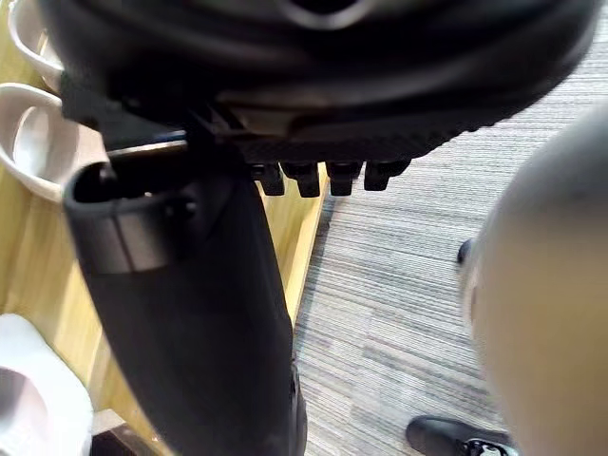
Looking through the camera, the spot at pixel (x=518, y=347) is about 0.16 meters away.
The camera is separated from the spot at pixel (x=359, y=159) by 0.07 meters.
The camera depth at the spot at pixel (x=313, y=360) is 0.64 meters.
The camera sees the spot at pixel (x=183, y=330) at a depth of 0.05 meters.
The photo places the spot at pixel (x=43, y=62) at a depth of 0.23 meters.
